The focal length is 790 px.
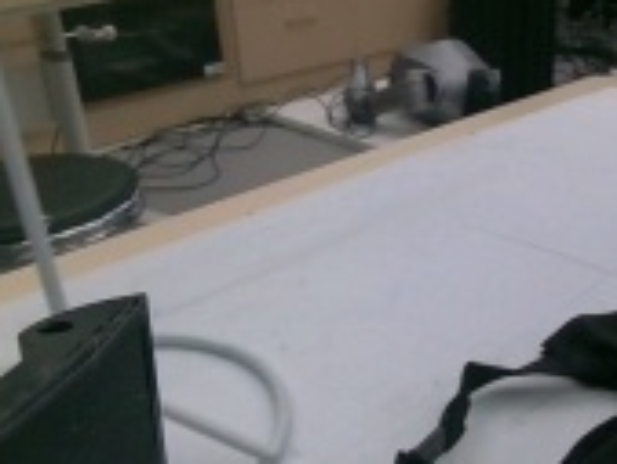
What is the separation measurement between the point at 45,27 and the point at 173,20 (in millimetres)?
987

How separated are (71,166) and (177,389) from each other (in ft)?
3.343

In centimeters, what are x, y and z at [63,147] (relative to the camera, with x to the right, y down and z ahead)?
(-57.6, -19.7, 202.8)

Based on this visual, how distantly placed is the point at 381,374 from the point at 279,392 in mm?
42

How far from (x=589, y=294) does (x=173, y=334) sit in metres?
0.191

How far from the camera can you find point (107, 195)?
1170 millimetres

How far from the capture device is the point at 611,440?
239 millimetres

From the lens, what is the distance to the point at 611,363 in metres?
0.286

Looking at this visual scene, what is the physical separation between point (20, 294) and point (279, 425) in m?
0.185

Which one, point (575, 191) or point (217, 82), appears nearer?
point (575, 191)

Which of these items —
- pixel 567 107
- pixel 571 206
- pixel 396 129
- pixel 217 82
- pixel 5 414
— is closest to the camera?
pixel 5 414

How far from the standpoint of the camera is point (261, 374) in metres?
0.324

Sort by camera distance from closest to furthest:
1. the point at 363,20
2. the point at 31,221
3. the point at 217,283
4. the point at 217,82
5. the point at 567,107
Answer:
the point at 31,221 → the point at 217,283 → the point at 567,107 → the point at 217,82 → the point at 363,20

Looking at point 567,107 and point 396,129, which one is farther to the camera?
point 396,129

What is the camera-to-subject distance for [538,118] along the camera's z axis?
616 mm

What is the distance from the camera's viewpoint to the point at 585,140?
560 mm

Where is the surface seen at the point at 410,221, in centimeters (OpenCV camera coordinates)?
(6.0, -0.6, 45.6)

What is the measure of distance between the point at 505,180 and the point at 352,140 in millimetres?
2082

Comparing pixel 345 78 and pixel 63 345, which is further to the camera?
pixel 345 78

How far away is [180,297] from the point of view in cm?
39.3

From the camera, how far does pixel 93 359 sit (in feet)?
0.265

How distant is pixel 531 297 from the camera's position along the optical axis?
36.3 centimetres

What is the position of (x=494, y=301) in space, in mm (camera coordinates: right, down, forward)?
(88, 33, 363)
